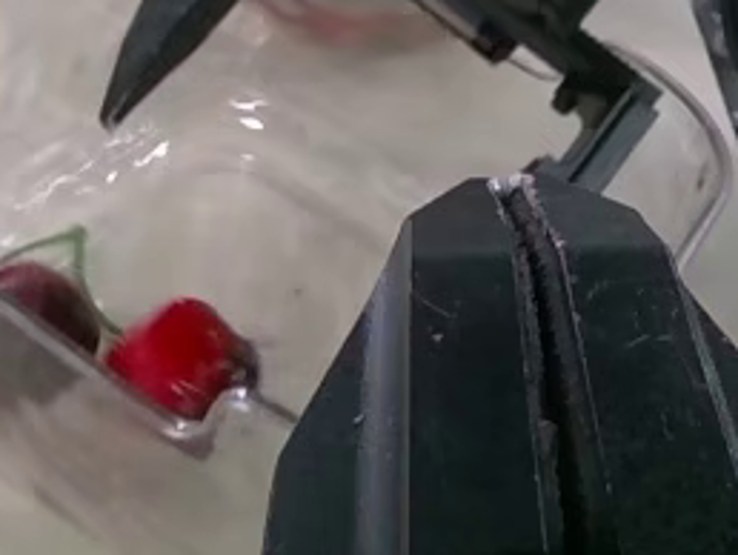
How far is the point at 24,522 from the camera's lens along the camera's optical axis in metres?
0.226

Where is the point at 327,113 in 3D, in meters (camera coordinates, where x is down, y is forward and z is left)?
(-0.051, 0.349, 0.013)

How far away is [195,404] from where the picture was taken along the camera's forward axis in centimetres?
24.1

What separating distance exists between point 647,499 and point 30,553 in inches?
7.21

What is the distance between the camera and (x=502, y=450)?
0.064 meters

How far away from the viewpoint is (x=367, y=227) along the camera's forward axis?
1.041 ft

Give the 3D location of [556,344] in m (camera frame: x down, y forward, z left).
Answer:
(0.004, 0.070, -0.012)

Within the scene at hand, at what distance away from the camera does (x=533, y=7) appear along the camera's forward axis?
8.68 inches

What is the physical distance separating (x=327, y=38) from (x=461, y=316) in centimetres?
31.6

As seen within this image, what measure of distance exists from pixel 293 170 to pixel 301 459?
26.0cm

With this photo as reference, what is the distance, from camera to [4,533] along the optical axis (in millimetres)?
223

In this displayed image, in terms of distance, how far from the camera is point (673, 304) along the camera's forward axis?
0.072 meters

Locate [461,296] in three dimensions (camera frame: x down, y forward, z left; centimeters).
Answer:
(0.1, 7.4, -0.6)

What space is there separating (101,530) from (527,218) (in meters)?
0.169

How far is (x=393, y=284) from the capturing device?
0.076m

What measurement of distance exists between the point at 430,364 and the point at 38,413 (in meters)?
0.187

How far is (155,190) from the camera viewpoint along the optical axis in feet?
0.987
